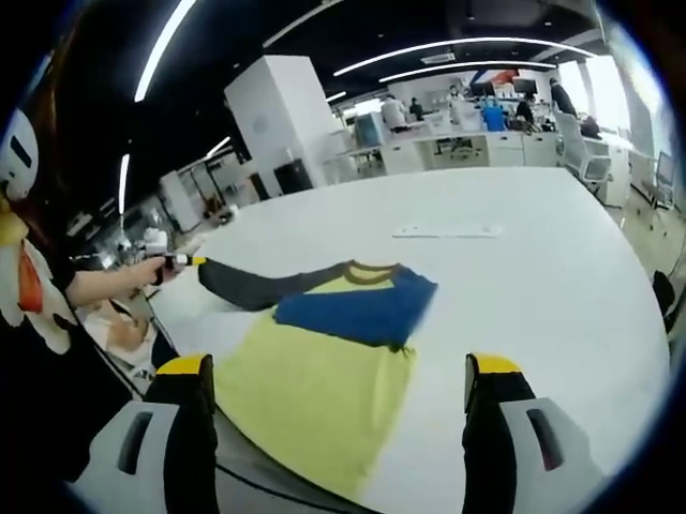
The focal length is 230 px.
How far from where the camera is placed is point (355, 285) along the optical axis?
1.628ft

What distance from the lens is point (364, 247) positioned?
61.7 cm

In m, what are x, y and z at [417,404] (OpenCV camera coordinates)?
(0.104, 0.194, 0.242)

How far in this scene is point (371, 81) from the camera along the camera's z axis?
195.26 inches

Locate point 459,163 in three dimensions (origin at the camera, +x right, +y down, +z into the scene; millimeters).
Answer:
(2086, -1647, 3304)

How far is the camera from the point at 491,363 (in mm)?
80

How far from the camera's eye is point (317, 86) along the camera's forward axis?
2806mm

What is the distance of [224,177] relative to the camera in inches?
211.98

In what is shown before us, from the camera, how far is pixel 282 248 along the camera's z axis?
2.623 ft

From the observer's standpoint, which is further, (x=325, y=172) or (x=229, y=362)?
(x=325, y=172)

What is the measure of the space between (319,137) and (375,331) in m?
3.197

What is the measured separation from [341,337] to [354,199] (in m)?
0.714

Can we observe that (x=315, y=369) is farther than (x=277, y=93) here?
No

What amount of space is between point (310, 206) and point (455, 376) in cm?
101.1

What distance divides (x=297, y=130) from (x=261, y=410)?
9.982 ft

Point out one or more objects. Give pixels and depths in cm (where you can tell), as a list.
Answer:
- white table [537, 290]
- thin white strip [444, 231]: 54.8 cm
- yellow shirt [322, 387]: 31.3 cm
- white pillar [291, 119]: 251.0 cm

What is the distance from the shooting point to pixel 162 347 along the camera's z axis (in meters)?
0.836

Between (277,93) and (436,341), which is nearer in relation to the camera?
(436,341)
